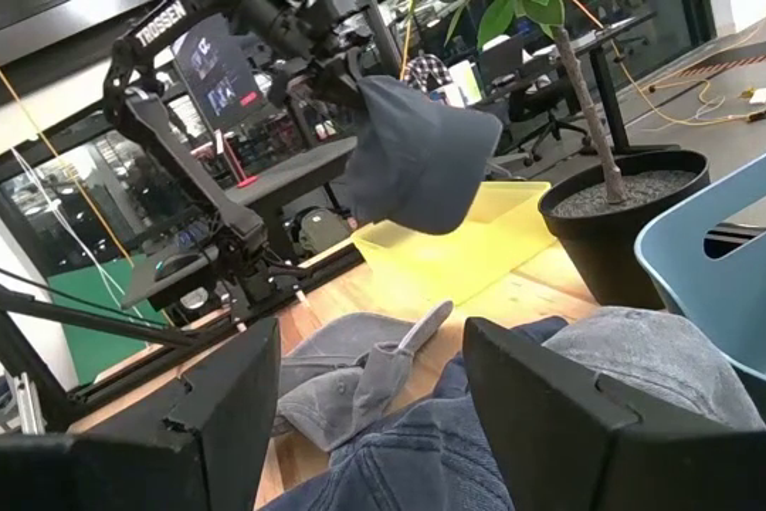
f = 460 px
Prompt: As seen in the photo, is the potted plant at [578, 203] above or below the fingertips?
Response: above

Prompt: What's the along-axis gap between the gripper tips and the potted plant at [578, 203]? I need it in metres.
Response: approx. 0.299 metres

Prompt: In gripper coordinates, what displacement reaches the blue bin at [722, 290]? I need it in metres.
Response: 0.211 metres right / 0.054 metres down / 0.143 metres forward

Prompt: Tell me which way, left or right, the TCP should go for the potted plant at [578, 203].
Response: right

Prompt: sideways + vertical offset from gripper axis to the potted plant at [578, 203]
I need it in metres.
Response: 0.201 metres right / 0.042 metres down

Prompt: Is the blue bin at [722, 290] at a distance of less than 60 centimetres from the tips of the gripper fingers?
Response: yes

